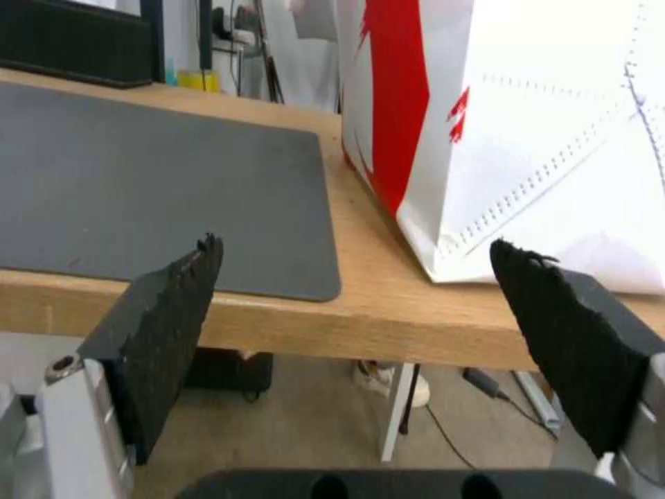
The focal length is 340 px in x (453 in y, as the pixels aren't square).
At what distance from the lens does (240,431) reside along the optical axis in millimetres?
1026

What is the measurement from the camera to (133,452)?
78mm

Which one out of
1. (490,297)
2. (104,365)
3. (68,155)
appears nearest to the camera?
(104,365)

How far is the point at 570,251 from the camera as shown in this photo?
0.680 ft

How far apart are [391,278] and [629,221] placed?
5.86 inches

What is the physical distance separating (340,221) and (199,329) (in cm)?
17.7

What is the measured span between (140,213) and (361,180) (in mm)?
215

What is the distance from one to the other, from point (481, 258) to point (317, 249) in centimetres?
10.4

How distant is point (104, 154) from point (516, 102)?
336 mm

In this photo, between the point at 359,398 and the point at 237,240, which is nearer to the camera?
the point at 237,240

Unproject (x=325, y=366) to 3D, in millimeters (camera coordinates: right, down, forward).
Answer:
(-29, 344, 1299)

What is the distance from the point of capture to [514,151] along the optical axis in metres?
0.19

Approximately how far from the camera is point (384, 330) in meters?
0.18

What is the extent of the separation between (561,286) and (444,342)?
0.313 feet

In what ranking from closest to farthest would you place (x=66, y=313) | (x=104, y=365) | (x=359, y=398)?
(x=104, y=365) < (x=66, y=313) < (x=359, y=398)

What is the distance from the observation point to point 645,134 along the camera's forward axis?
19.4 centimetres

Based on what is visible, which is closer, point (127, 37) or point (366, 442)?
point (127, 37)

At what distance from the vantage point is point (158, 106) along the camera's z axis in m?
0.53

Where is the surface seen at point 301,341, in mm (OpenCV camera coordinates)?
(-17, 38, 182)

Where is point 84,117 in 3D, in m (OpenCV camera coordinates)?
(-0.295, -0.116, 0.396)

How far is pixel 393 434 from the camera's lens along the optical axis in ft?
3.36

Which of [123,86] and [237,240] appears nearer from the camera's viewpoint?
[237,240]

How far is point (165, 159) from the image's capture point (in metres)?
0.32
